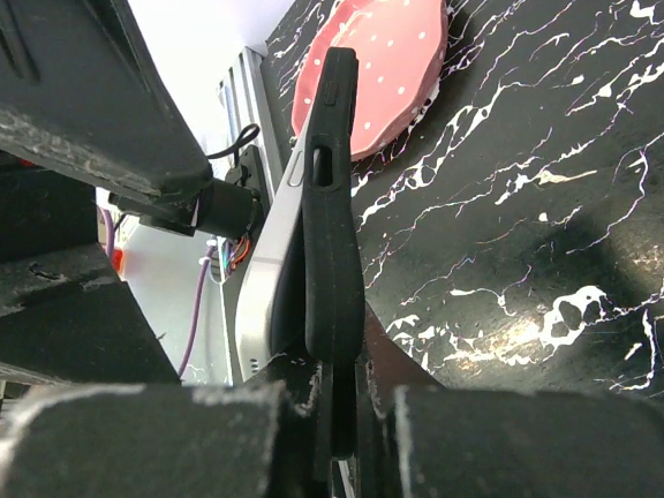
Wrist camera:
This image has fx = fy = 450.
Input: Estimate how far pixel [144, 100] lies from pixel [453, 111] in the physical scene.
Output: About 30.0cm
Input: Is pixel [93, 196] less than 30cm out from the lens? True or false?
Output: True
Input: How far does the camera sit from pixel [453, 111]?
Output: About 34.9cm
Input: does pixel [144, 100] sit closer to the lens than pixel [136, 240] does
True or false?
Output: True
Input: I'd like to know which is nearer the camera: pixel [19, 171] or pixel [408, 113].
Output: Pixel [19, 171]
